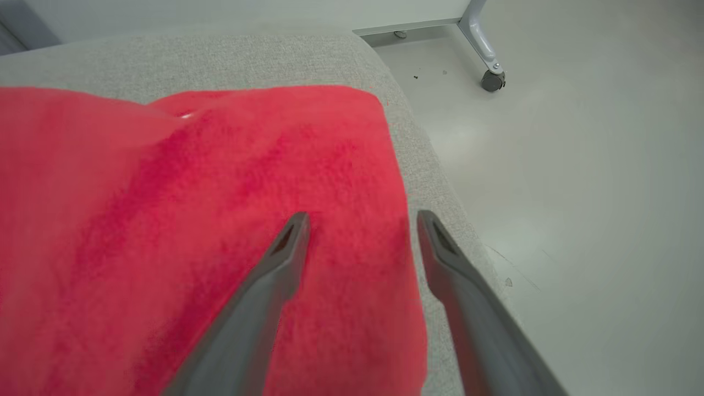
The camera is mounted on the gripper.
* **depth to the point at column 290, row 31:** 0.243 metres
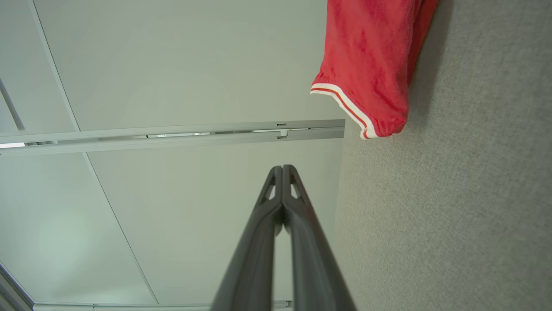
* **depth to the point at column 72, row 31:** 0.415 metres
